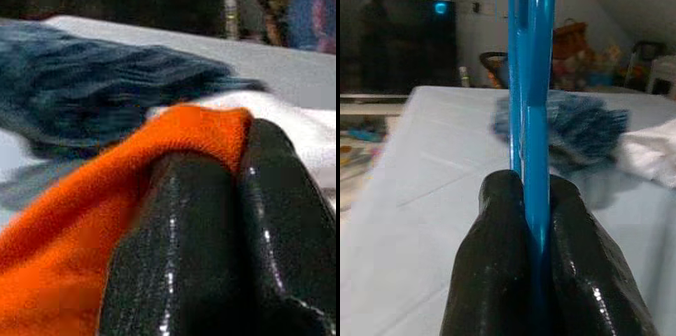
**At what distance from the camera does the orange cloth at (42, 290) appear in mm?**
91

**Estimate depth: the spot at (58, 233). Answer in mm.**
97

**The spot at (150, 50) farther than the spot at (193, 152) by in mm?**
348

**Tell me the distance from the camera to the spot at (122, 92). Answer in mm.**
419

